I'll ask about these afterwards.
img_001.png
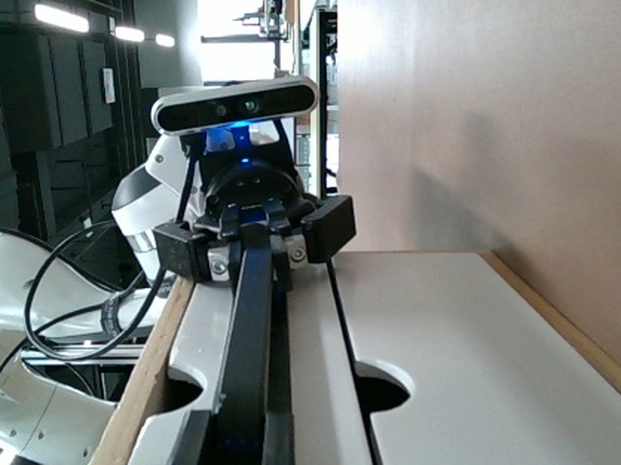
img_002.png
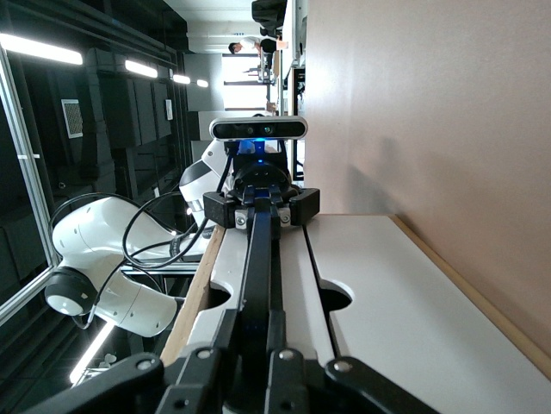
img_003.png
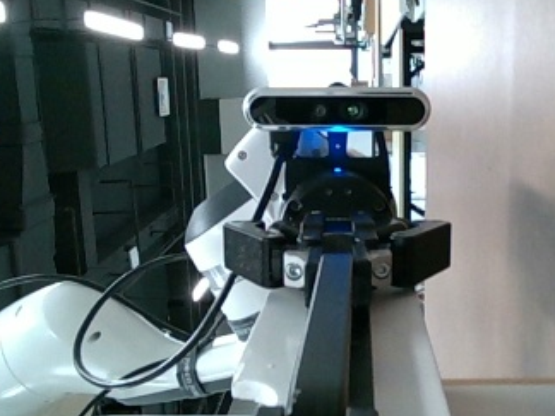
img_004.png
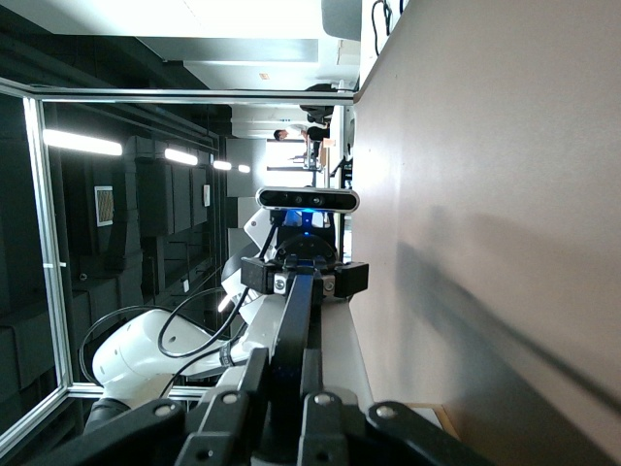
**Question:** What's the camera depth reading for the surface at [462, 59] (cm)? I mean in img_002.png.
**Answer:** It's 25.4 centimetres away.

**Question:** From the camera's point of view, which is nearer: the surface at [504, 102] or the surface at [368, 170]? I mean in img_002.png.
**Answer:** The surface at [504, 102] sits closer.

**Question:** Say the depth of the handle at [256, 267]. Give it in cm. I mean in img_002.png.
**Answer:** 18.9 centimetres from the camera.

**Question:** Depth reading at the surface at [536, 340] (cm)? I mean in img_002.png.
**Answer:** Its depth is about 18.3 centimetres.

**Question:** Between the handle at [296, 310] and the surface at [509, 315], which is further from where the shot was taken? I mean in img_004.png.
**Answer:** Looks like the surface at [509, 315].

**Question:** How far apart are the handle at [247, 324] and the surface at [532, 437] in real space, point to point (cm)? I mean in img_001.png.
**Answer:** It comes to 10.2 centimetres.

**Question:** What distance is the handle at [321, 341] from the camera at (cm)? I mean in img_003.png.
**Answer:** 18.4 centimetres, roughly.

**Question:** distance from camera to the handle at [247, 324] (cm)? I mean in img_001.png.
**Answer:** Somewhere near 19.9 centimetres.

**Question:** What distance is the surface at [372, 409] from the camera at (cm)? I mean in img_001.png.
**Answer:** Roughly 23.2 centimetres from the viewpoint.

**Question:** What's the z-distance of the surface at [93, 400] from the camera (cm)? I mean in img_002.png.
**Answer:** 9.4 centimetres or so.

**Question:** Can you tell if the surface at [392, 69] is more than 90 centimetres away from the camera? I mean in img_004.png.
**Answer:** Nope

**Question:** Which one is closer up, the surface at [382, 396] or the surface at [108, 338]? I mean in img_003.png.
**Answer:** Looks like the surface at [382, 396].

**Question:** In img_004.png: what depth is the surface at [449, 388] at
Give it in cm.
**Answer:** I'd say 38.7 centimetres.

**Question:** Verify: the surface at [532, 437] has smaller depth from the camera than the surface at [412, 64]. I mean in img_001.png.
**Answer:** Yep

